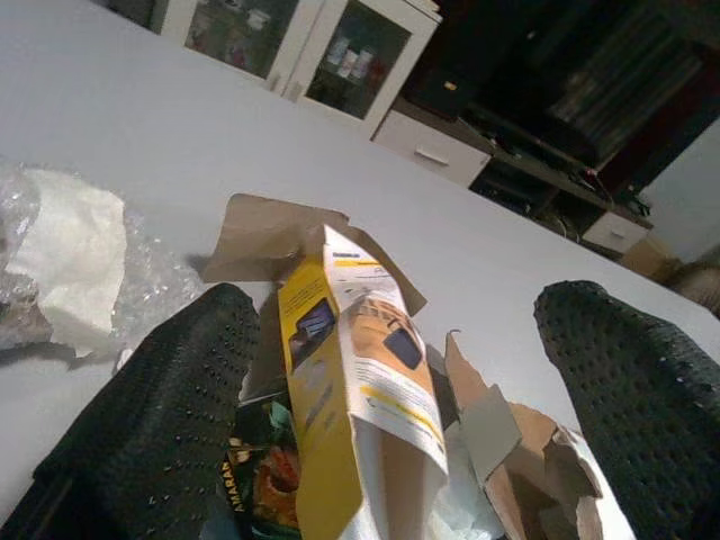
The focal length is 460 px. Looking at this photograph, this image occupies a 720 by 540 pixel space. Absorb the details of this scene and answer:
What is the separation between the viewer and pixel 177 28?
110.2cm

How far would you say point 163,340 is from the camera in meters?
0.07

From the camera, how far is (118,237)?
189 mm

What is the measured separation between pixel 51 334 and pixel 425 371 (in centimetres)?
15.0

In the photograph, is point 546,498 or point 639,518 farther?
point 546,498

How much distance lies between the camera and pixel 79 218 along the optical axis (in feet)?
0.58

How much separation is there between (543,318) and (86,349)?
0.587 feet

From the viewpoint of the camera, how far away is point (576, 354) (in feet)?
0.29

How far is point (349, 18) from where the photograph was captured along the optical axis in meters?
1.25

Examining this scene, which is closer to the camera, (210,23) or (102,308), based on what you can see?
(102,308)

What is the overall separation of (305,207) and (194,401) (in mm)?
208

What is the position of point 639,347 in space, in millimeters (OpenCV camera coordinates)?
(45, 13, 73)

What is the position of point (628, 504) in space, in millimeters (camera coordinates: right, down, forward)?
(42, 38, 72)

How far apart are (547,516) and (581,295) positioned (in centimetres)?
20.4

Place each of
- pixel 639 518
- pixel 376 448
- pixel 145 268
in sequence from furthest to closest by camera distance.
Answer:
1. pixel 145 268
2. pixel 376 448
3. pixel 639 518

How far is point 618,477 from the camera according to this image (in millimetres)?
75

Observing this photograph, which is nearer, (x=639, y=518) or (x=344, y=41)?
(x=639, y=518)

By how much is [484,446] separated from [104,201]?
0.20 metres

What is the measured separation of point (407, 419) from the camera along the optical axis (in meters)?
0.16

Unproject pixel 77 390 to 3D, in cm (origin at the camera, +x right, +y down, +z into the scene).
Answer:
(-11.8, 5.1, 18.8)

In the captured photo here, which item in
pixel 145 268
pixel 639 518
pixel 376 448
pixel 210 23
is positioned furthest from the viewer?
pixel 210 23

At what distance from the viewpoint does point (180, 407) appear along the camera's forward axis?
65 millimetres

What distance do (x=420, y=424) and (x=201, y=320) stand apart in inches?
4.16
